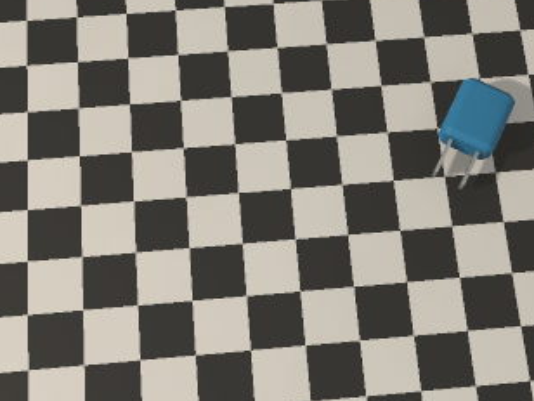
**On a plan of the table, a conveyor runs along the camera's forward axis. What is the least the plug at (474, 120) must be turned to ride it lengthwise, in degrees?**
~28 degrees

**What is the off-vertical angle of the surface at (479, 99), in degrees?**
~90 degrees

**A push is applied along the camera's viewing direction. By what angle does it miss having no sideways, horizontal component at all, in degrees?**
~17 degrees

